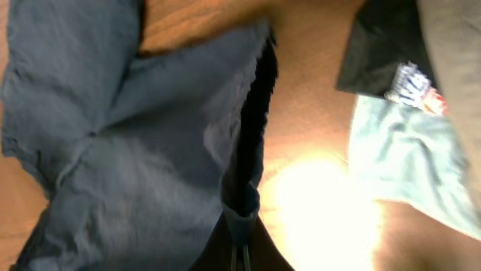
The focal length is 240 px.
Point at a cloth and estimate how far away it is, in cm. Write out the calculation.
Location: (409, 165)
Opposite edges: (405, 202), (439, 115)
Size in the image = sqrt((439 - 405)**2 + (202 - 115)**2) = 93 px
Actual size ~ 8.4 cm
Distance from the camera = focal length * actual size / size in the image = 240 * 8.4 / 93 = 21.7 cm
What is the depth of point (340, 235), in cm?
26.8
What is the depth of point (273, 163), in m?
0.28
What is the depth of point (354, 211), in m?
0.26
